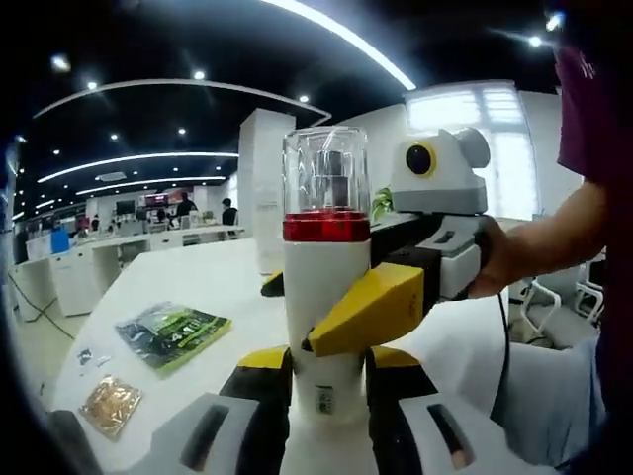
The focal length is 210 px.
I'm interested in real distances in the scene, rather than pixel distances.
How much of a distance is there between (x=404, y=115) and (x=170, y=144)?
14.514ft

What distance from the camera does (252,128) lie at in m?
2.558

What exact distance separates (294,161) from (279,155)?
122.44 inches

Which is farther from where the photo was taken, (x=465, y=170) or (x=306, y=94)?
(x=306, y=94)

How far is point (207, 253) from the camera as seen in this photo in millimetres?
685

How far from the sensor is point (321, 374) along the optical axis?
8.5 centimetres

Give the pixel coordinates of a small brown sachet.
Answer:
(109, 404)

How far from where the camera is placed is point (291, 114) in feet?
9.621

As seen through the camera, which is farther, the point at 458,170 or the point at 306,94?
the point at 306,94

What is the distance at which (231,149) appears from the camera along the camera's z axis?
4133 mm

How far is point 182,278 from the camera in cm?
38.9

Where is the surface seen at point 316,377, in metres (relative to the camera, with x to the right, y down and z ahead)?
(-0.005, 0.059, 0.086)

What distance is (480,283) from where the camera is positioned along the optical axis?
0.150m

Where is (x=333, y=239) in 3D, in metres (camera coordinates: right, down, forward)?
(0.003, -0.004, 0.077)

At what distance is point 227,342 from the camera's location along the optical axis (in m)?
0.187

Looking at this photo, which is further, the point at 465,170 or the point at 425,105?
the point at 425,105

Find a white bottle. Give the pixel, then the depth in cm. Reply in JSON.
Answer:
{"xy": [323, 296], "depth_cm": 8.0}

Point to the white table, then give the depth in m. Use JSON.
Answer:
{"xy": [198, 277], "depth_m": 0.403}

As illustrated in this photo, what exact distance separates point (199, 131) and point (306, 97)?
6.993 ft

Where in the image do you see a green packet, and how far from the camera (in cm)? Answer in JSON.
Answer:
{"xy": [173, 335], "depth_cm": 17.7}

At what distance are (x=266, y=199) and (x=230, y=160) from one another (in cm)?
546.4
